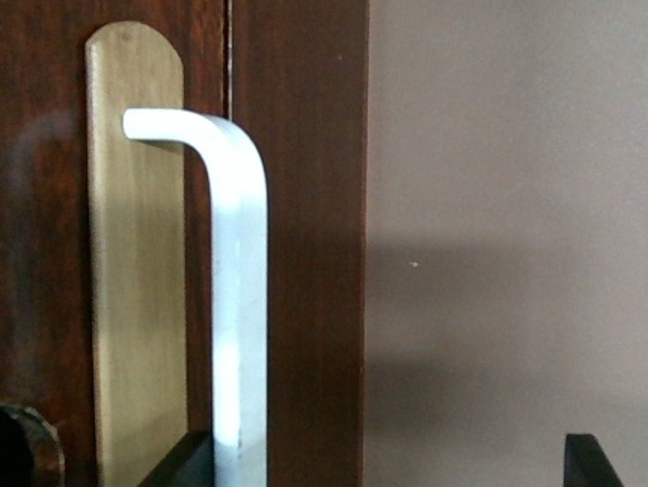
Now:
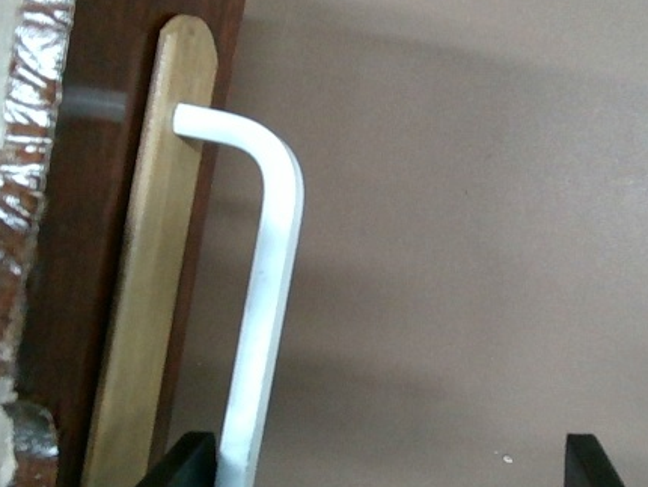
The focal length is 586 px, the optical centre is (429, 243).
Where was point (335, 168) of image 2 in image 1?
[578, 152]
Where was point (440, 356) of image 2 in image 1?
out of view
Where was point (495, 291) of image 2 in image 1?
out of view
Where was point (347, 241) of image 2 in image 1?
[601, 231]
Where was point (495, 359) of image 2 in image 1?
out of view
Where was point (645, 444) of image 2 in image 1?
out of view
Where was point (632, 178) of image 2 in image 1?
out of view
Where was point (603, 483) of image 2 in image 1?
on the gripper
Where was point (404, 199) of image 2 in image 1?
out of view
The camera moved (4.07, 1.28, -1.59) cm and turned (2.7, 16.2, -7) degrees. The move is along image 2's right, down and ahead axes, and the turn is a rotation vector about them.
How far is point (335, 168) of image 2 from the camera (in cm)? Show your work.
In image 1: (578, 152)
Lens distortion: small
Without the rotation = (578, 152) rotated by (-2.7, -16.2, 7) degrees = (417, 191)
Parallax in x = 417 - 335 = 82 px
Pixels from centre = 417 - 429 = -12 px
Depth = (focal length × move right - pixels from centre × move ahead) / parallax = (586 × 4.07 - (-12) × (-1.59)) / 82 = (2385.02 - 19.08) / 82 = 2365.94 / 82 = 28.9 cm
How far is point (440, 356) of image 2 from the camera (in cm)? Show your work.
In image 1: out of view, so can't triangulate
Depth ≈ 28.5 cm
